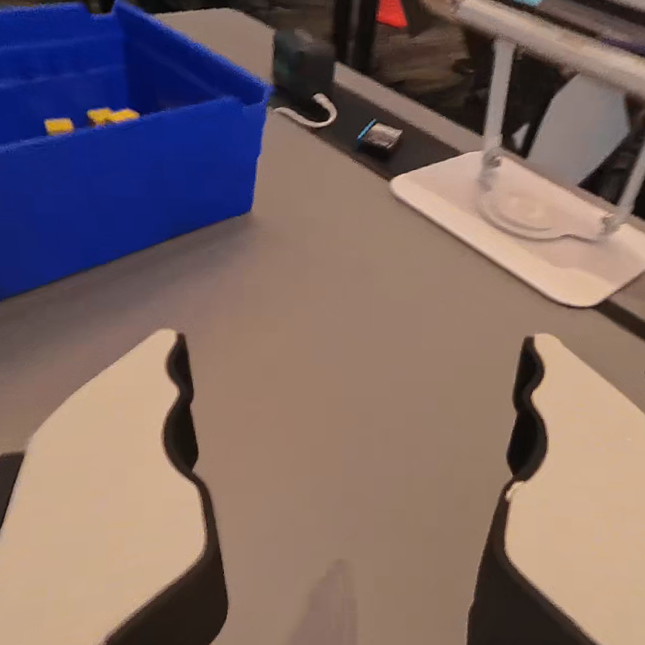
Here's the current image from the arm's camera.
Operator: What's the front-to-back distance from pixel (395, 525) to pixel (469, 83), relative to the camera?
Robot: 2.797 m
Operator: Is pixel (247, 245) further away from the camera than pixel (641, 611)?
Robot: yes
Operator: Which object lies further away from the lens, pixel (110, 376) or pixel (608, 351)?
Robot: pixel (608, 351)
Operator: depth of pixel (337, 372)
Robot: 0.355 m
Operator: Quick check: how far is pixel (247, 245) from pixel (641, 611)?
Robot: 0.412 m
